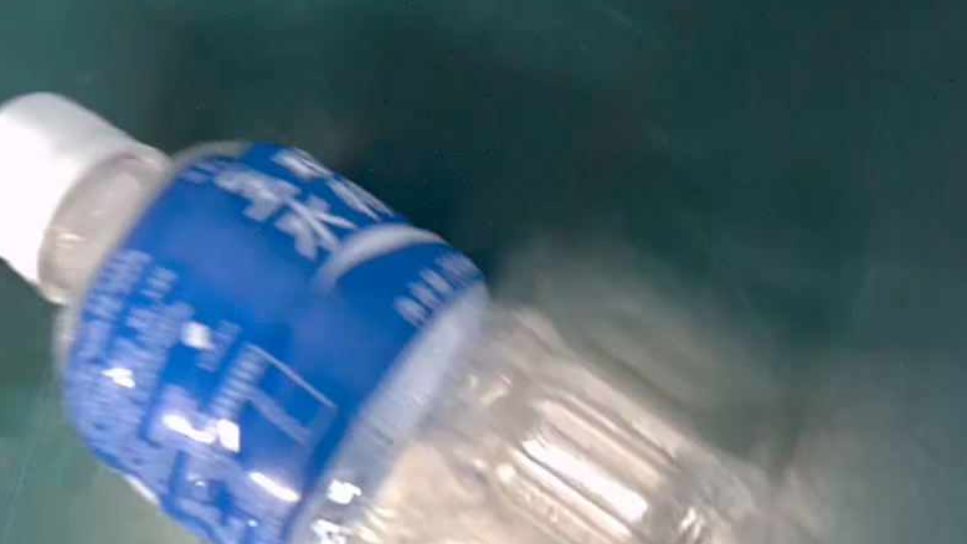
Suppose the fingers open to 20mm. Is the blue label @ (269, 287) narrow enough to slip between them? Nope
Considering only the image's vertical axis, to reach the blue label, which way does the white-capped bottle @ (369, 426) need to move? Up
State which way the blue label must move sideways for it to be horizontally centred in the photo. Right
